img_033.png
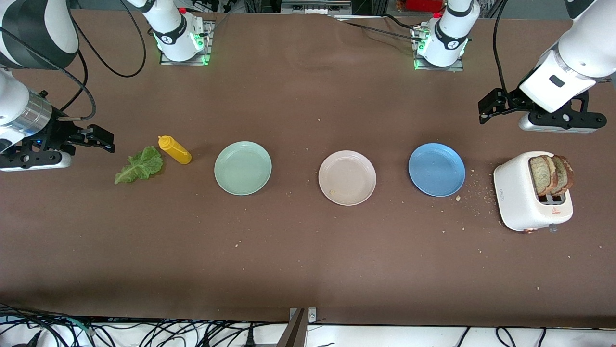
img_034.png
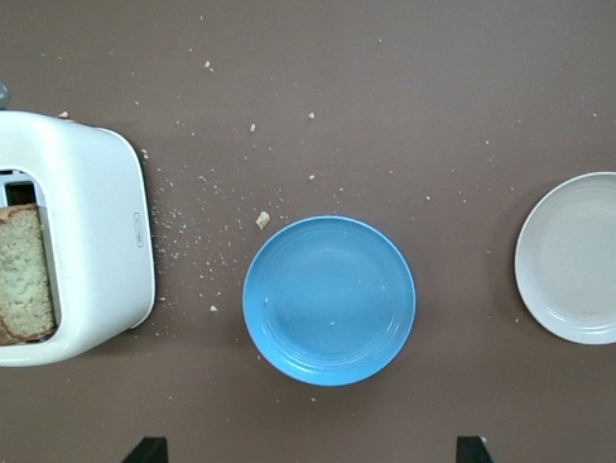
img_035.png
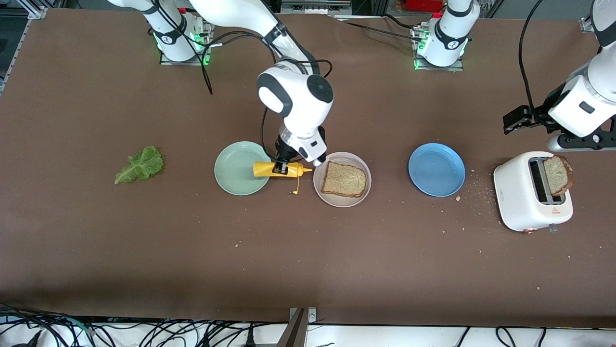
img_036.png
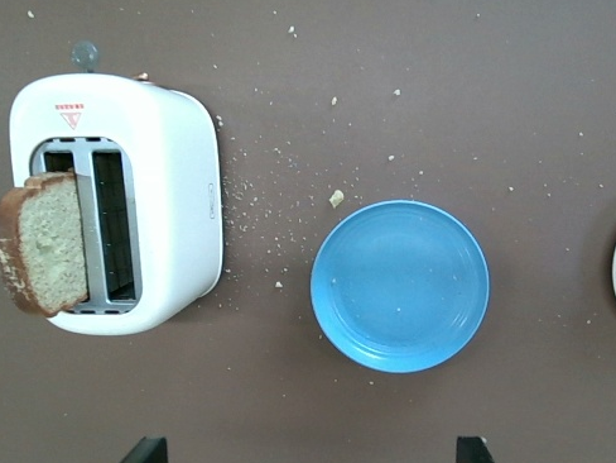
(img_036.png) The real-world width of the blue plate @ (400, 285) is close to 200 mm.
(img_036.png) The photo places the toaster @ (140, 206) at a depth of 402 mm.
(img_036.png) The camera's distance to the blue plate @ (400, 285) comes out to 564 mm.
